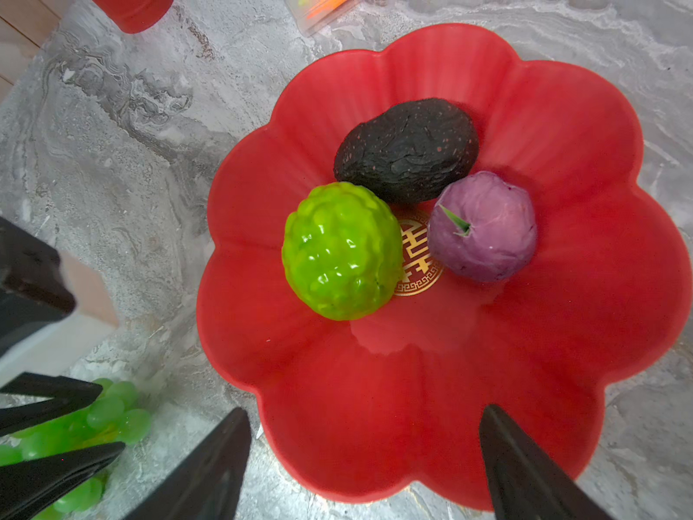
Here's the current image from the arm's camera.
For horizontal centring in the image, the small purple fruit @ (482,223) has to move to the left.
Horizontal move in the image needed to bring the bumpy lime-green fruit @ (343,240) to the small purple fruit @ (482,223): right.
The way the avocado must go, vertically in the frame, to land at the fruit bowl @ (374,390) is down.
